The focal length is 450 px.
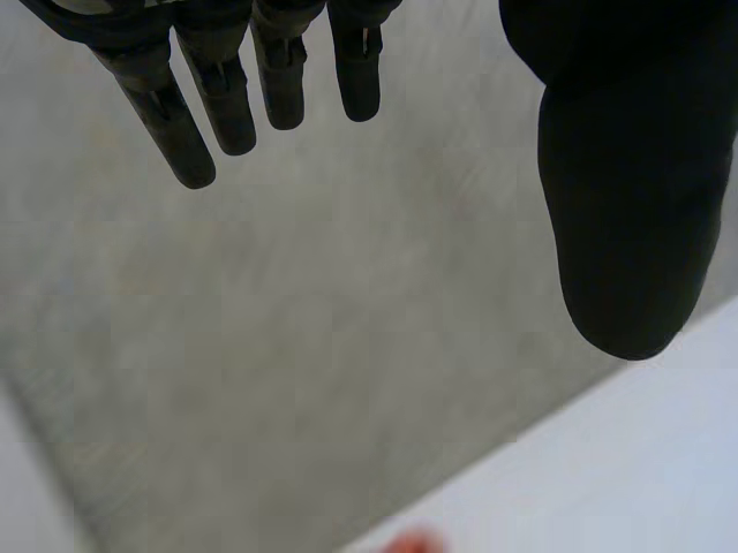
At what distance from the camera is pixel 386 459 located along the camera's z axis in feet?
1.964

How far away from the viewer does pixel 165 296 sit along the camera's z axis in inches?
21.87

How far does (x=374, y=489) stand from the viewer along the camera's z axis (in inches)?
23.36

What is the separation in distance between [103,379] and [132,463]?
0.107 meters

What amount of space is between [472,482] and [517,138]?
485 millimetres

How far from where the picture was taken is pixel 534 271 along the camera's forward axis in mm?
657

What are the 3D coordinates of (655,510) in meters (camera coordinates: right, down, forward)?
(0.250, 0.202, 0.393)

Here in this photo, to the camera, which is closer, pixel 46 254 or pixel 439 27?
pixel 46 254

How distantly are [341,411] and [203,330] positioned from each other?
0.672 ft

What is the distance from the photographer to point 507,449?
617 millimetres

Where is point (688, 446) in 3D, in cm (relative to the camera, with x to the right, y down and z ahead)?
(31.9, 16.6, 44.9)

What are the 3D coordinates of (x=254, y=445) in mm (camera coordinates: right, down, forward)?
(-146, 207, 567)

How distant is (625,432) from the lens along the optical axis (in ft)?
1.714

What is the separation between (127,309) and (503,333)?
0.494 m

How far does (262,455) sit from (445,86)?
22.07 inches

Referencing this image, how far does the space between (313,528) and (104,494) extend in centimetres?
25.3

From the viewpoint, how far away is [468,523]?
50.4cm

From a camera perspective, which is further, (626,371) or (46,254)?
(626,371)

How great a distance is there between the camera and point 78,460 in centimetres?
52.7

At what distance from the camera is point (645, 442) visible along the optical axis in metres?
0.487
